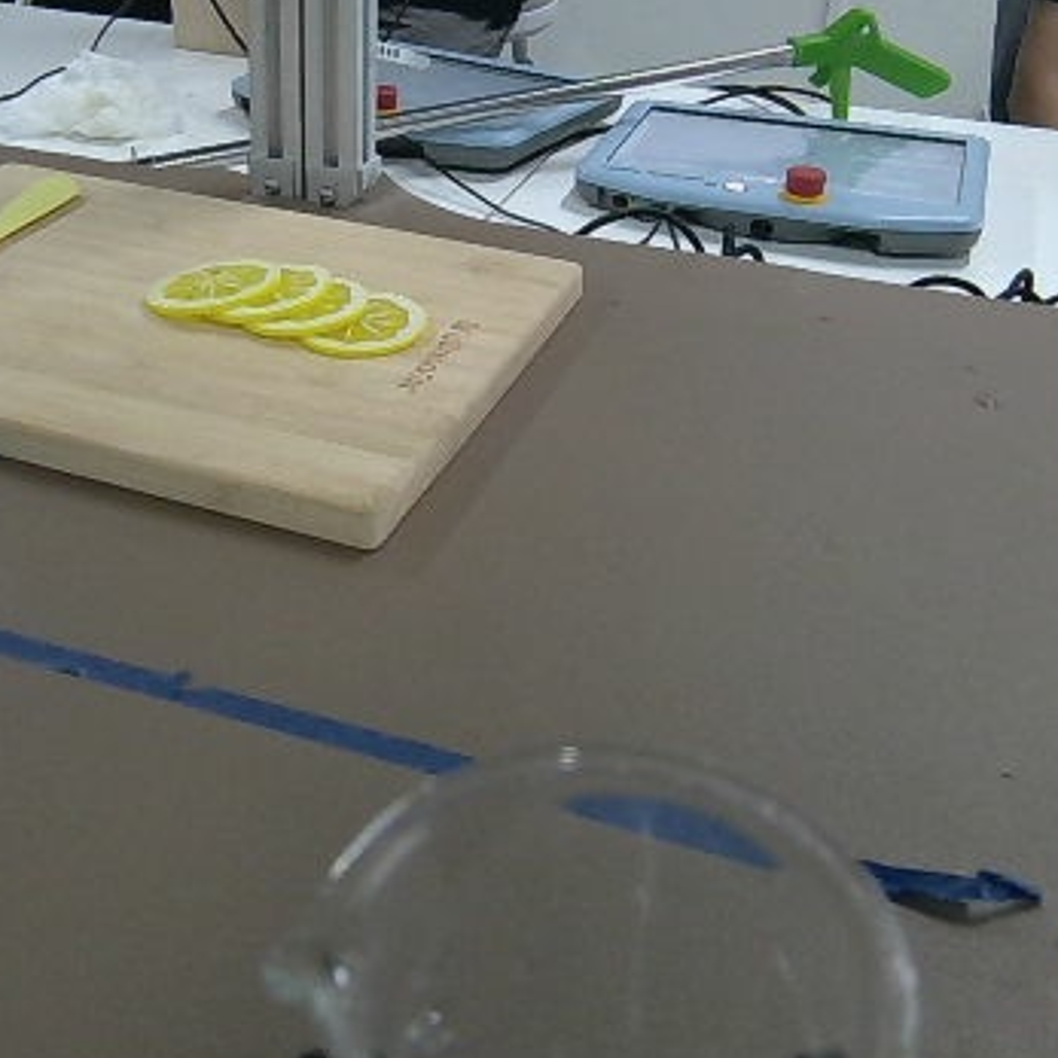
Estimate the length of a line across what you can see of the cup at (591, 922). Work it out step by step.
True size ≈ 14.5 cm
Opposite edges: (300, 922), (894, 922)
Apparent size = 894 - 300 = 594 px
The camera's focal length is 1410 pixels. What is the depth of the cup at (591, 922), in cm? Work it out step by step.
Depth = focal length · true size / apparent size = 1410 · 14.5 / 594 = 34.4 cm
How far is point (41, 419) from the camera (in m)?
0.52
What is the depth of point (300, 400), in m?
0.54
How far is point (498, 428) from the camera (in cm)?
56.1
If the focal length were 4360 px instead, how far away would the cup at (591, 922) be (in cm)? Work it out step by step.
Depth = focal length · true size / apparent size = 4360 · 14.5 / 594 = 106.4 cm
